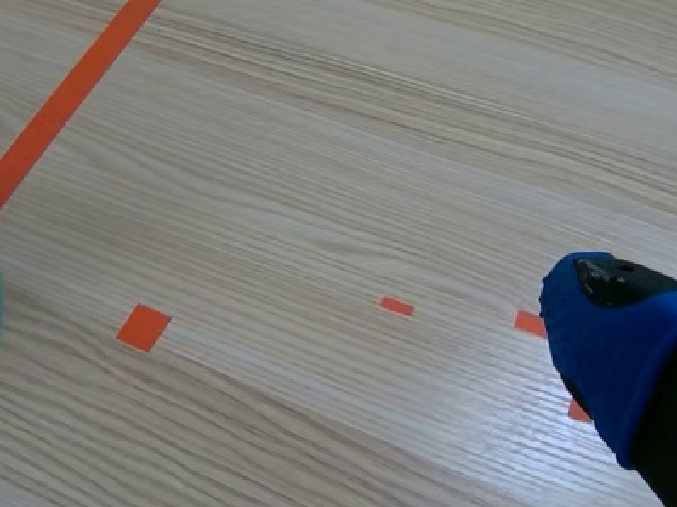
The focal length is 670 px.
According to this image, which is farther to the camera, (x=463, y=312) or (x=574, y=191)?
(x=574, y=191)

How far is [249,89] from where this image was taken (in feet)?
1.24

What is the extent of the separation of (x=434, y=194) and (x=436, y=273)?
45mm

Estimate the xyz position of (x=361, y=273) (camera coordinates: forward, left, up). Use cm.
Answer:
(32.4, -1.1, -0.9)

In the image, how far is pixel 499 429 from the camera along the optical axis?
0.949 feet

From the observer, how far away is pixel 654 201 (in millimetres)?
342

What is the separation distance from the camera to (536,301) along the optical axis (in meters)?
0.32

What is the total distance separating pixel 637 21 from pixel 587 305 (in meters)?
0.36

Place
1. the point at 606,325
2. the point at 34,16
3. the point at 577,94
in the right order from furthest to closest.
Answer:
the point at 34,16, the point at 577,94, the point at 606,325

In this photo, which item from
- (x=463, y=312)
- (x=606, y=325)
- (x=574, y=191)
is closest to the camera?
(x=606, y=325)

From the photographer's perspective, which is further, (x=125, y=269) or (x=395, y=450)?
(x=125, y=269)

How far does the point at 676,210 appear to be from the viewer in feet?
1.11

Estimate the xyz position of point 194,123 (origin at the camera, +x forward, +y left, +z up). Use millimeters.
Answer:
(367, 79, 72)

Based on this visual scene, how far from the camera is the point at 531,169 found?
1.153 ft

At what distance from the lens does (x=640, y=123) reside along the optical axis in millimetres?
364

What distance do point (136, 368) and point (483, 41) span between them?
0.27 meters

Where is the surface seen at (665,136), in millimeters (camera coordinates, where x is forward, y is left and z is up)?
(360, -178, 63)

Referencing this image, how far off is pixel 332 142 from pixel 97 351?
16.1 cm

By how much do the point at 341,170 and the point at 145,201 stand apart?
10.3cm

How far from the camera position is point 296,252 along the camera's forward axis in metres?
0.33

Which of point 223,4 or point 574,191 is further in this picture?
point 223,4

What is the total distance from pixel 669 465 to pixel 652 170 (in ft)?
0.98

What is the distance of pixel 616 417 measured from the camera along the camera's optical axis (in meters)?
0.10
